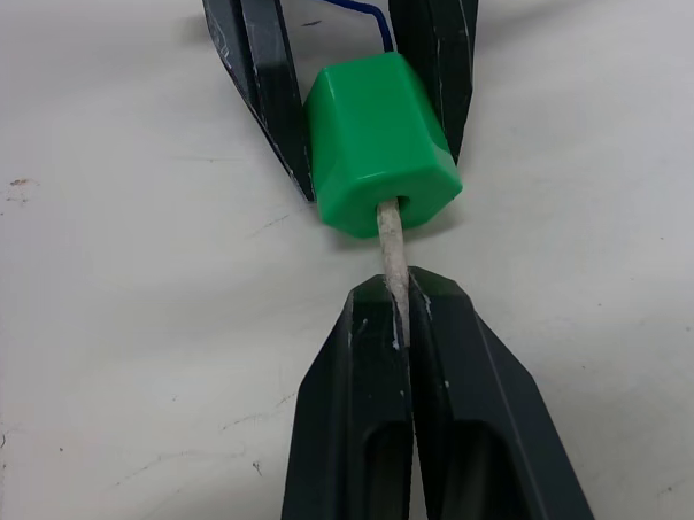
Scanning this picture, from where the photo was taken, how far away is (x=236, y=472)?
93mm

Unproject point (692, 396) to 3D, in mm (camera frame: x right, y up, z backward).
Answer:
(73, -29, -93)

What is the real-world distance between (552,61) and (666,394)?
0.322 ft

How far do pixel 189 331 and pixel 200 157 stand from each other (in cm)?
4.9

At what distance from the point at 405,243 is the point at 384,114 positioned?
0.031 m

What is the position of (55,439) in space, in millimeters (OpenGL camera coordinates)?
(-62, -38, -96)

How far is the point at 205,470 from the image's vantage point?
9.3 cm

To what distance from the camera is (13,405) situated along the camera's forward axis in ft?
0.326

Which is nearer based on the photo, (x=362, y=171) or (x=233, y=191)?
(x=362, y=171)

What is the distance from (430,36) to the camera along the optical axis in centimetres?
10.8

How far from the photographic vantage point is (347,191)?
9.4 cm

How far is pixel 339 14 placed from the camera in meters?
0.146

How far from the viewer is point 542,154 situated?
120mm

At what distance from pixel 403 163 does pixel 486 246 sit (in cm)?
3.2

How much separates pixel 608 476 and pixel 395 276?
0.187ft

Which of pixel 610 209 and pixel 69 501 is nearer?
pixel 69 501

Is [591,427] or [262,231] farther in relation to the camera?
[262,231]

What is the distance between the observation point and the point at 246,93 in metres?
0.101

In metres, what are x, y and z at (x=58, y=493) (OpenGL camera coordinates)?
(-0.059, -0.047, -0.092)

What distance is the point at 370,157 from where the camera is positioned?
3.68 inches

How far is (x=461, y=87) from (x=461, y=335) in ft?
0.222
